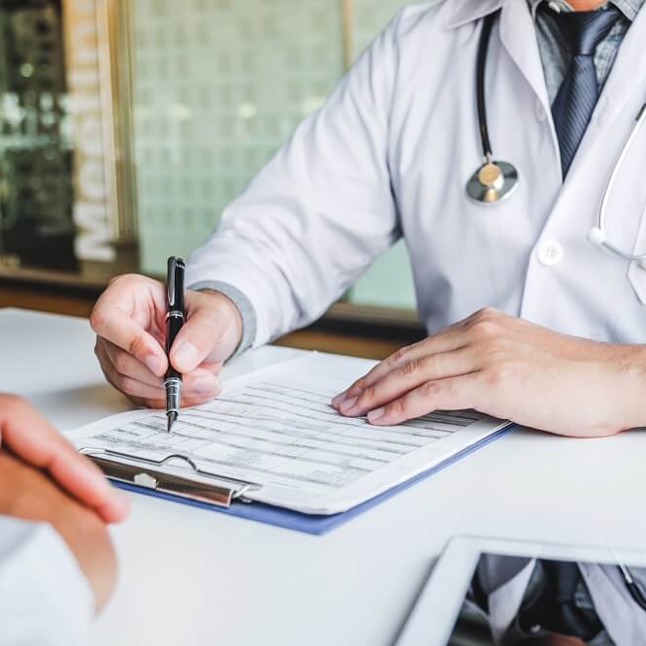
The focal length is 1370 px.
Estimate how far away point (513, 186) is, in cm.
148.3
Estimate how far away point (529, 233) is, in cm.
147.4
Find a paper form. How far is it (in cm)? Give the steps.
Pixel: (293, 438)
Opposite edges: (72, 435), (495, 431)
Size in the image = sqrt((495 - 72)^2 + (435 - 431)^2) = 423 px
Real size: about 33.3 cm
Distance = focal length * real size / size in the image = 1370 * 33.3 / 423 = 107.9 cm
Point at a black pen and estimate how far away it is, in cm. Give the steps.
Pixel: (173, 332)
Opposite edges: (169, 431), (175, 256)
Size in the image = sqrt((175 - 169)^2 + (431 - 256)^2) = 175 px
Real size: about 15.8 cm
Distance = focal length * real size / size in the image = 1370 * 15.8 / 175 = 123.7 cm
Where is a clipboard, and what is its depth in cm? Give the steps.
Pixel: (238, 490)
Opposite edges: (83, 452), (505, 435)
Size in the image = sqrt((505 - 83)^2 + (452 - 435)^2) = 422 px
Real size: about 29.6 cm
Distance = focal length * real size / size in the image = 1370 * 29.6 / 422 = 96.1 cm
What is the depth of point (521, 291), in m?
1.48
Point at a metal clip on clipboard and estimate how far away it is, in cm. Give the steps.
Pixel: (171, 480)
Opposite edges: (80, 451), (260, 488)
Size in the image = sqrt((260 - 80)^2 + (488 - 451)^2) = 184 px
Real size: about 13.0 cm
Distance = focal length * real size / size in the image = 1370 * 13.0 / 184 = 96.8 cm
